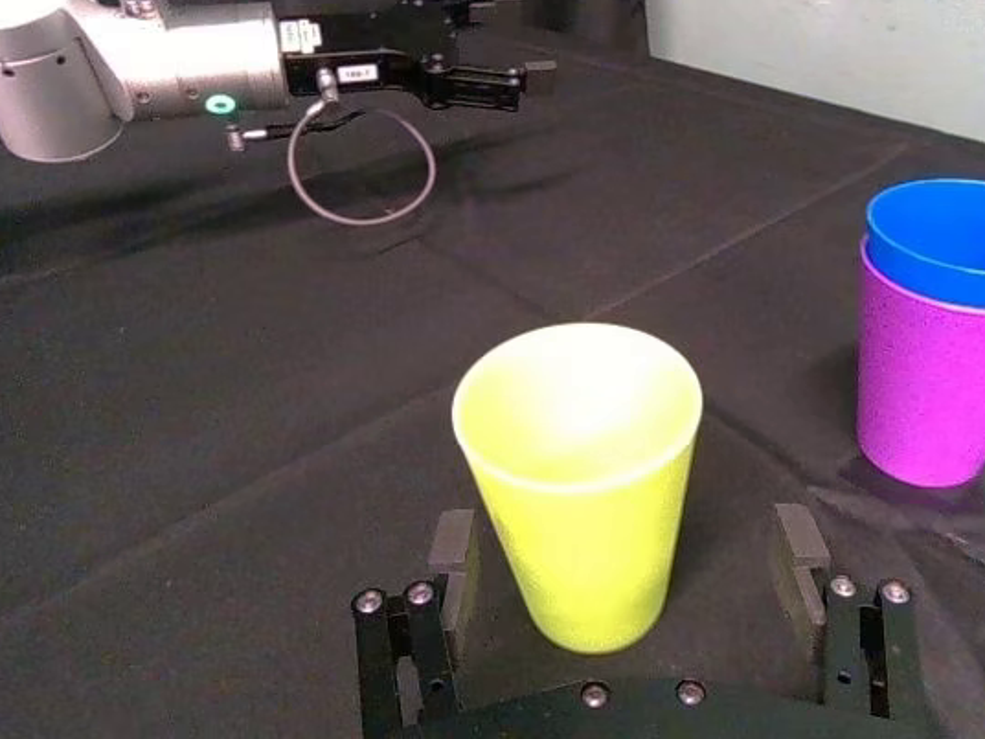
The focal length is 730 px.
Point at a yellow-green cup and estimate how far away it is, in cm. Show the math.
Location: (577, 416)
Edge pixels: (544, 329), (660, 609)
Apparent size = √((660 - 544)² + (609 - 329)²) = 303 px
True size ≈ 8.9 cm
Depth = focal length · true size / apparent size = 730 · 8.9 / 303 = 21.4 cm
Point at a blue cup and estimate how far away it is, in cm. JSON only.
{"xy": [958, 241], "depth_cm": 25.5}
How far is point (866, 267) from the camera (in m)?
0.230
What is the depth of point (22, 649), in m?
0.227
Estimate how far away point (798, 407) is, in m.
0.294
